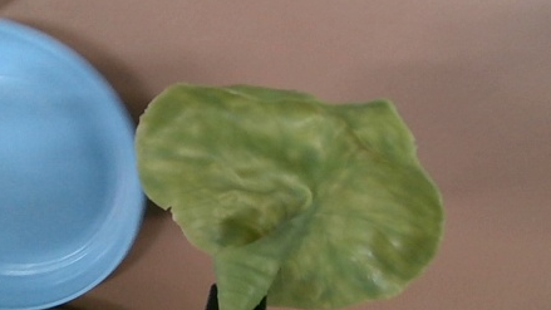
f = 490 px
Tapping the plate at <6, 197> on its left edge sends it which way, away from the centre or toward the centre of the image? Toward the centre
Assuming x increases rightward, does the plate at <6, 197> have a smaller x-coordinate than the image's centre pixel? Yes
